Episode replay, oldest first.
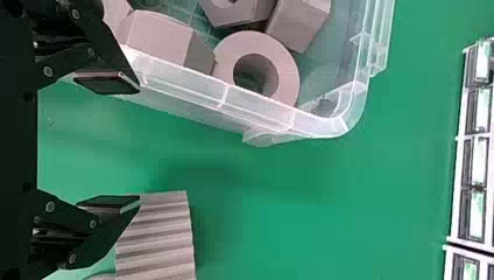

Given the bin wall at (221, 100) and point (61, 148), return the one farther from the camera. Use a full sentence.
Seen from the camera, of the bin wall at (221, 100) and point (61, 148) the further one is point (61, 148).

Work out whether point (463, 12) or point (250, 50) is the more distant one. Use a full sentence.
Of point (463, 12) and point (250, 50), the more remote from the camera is point (463, 12).

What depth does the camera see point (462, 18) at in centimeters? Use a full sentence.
In this image, the depth of point (462, 18) is roughly 44.9 centimeters.

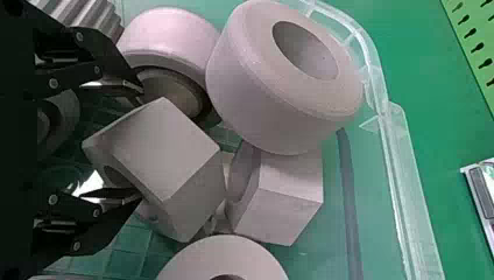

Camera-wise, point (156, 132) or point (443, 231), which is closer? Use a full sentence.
From the camera's viewpoint, the closer of point (156, 132) and point (443, 231) is point (156, 132).

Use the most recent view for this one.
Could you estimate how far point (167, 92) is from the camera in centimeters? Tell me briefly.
The camera is separated from point (167, 92) by 19.5 centimeters.

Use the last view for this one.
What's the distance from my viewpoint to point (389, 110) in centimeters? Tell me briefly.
The z-distance from the camera to point (389, 110) is 16.5 centimeters.

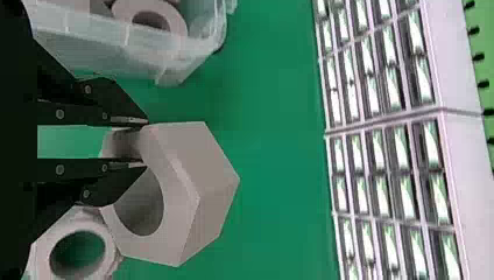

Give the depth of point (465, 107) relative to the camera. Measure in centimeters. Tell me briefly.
The camera is separated from point (465, 107) by 40.3 centimeters.

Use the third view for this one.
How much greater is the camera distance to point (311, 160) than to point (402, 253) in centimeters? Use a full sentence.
With point (402, 253) set to zero depth, point (311, 160) sits at 11.9 centimeters.

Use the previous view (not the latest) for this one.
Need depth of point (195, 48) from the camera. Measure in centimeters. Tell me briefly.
Along the camera's viewing axis, point (195, 48) is 17.0 centimeters out.

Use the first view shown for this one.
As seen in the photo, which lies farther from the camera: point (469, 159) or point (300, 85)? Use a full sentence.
Between point (469, 159) and point (300, 85), the one lying at greater depth is point (469, 159).

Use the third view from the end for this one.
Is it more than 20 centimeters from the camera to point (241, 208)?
yes

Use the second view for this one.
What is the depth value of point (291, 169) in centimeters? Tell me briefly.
The z-distance from the camera to point (291, 169) is 17.1 centimeters.

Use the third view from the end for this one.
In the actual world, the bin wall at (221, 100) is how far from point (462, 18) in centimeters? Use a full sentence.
Between the bin wall at (221, 100) and point (462, 18), the distance is 53.1 centimeters.

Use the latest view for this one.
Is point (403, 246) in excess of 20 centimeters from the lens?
yes

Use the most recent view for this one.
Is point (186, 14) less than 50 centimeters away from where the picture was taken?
yes

